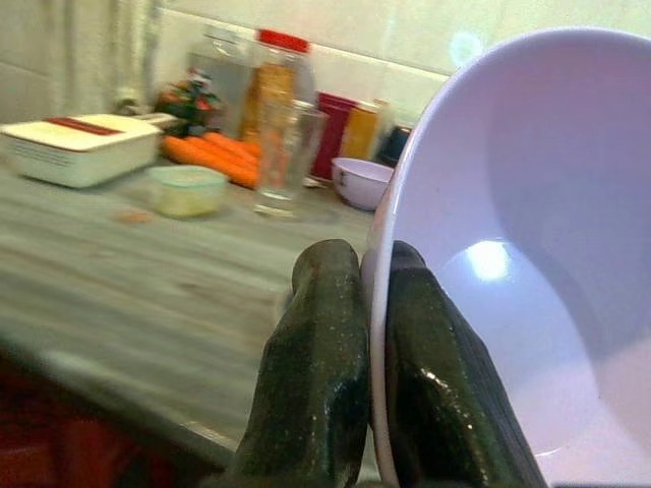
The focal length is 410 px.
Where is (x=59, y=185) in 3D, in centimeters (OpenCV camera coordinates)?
(-32.0, -6.4, 49.7)

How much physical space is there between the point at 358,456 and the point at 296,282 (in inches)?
1.25

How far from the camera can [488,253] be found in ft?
0.436

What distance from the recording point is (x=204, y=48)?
84.7 cm

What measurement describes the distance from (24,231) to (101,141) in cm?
16.4

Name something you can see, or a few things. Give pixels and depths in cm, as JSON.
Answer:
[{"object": "bowl", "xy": [508, 255], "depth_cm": 13.5}, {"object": "wall", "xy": [407, 89], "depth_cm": 83.1}]

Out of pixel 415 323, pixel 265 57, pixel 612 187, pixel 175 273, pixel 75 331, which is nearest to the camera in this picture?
pixel 415 323

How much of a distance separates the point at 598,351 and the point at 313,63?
2.785 ft

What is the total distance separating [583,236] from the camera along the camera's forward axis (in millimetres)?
133

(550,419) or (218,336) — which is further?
(218,336)

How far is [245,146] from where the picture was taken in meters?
0.788

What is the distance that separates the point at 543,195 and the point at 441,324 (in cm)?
8.8

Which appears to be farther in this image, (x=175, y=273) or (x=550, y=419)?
(x=175, y=273)

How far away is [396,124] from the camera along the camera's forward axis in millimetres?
789

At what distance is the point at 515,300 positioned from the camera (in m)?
0.134

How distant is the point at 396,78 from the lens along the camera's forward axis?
2.733ft

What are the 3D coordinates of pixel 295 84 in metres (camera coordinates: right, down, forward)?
(-0.057, -0.305, 0.819)

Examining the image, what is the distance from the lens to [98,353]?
0.261 metres
